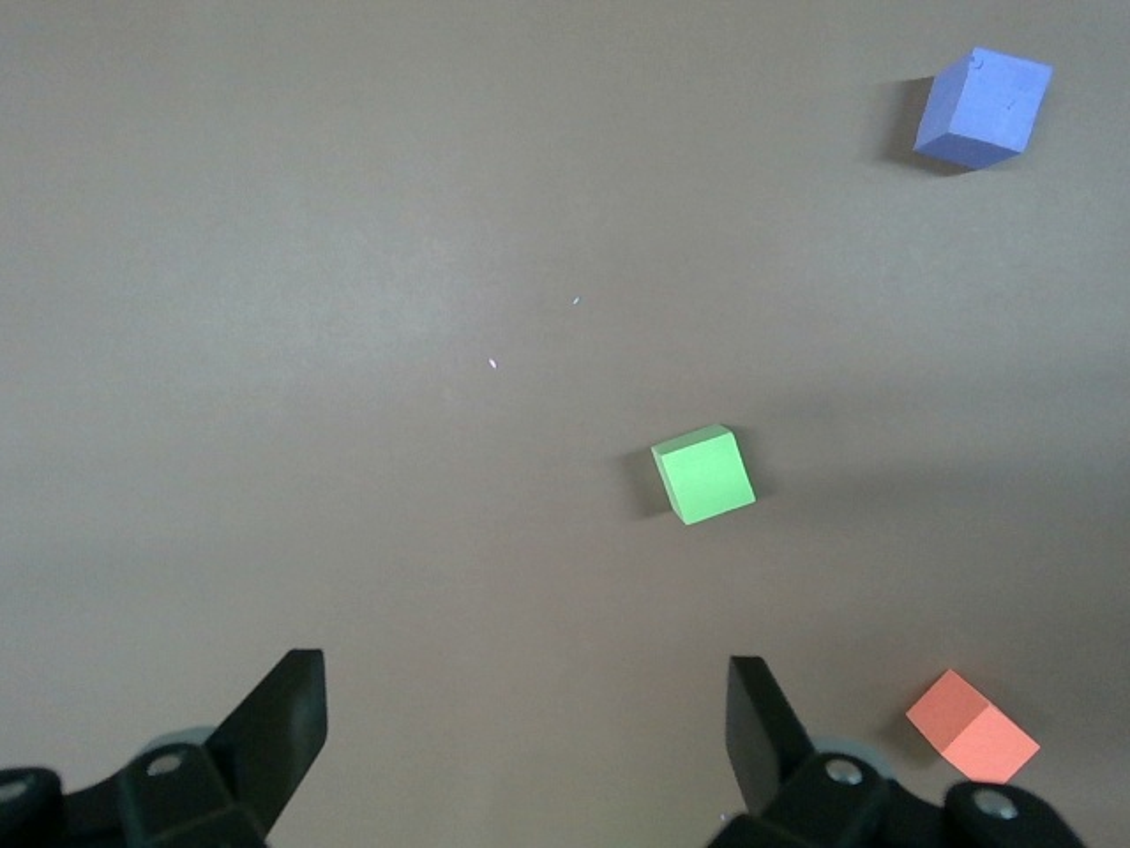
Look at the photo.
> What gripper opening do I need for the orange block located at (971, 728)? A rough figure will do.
6 centimetres.
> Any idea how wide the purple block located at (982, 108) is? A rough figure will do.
8 centimetres.
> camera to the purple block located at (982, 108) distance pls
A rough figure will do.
50 centimetres.
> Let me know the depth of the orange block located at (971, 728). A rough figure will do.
57 centimetres.
